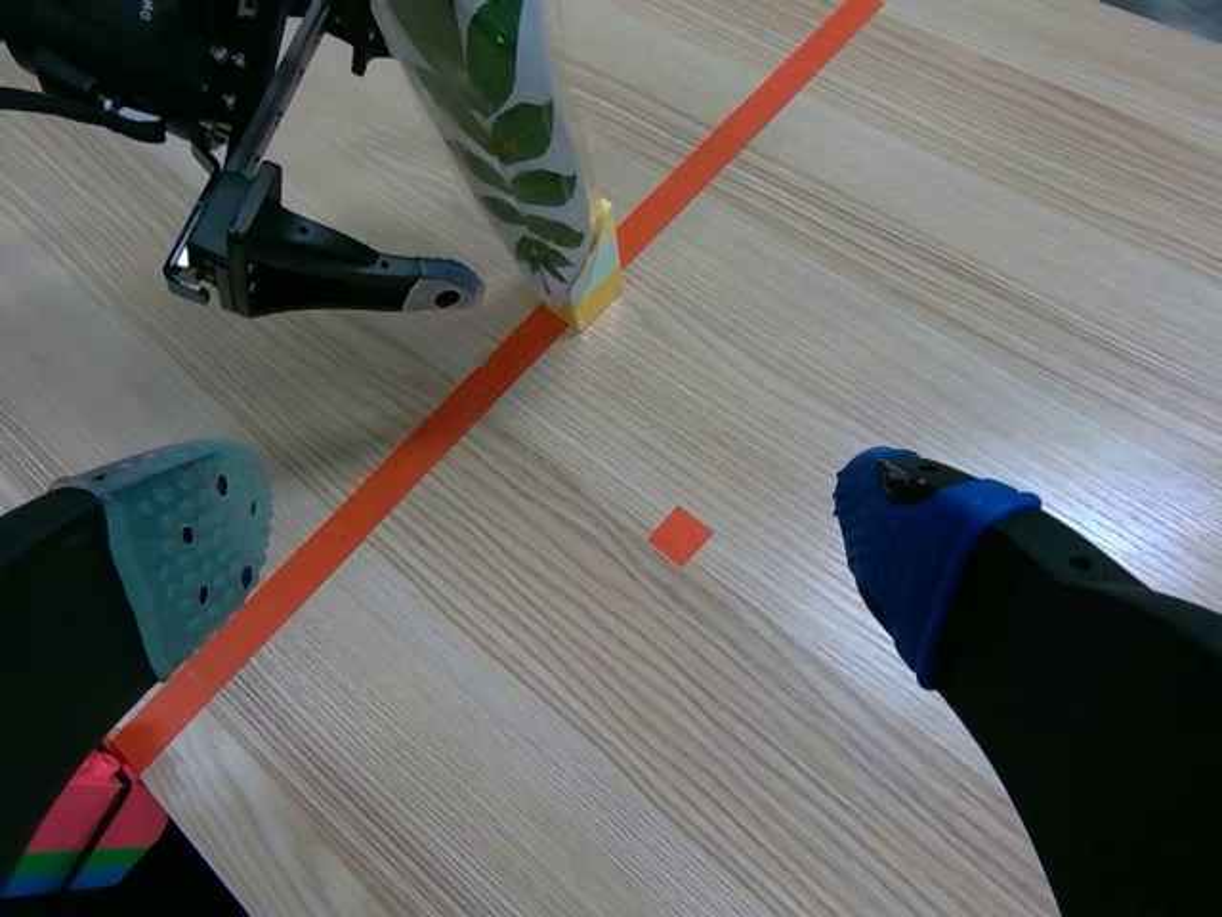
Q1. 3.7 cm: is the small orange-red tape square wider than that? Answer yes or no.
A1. no

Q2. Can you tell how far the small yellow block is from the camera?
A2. 34.0 cm

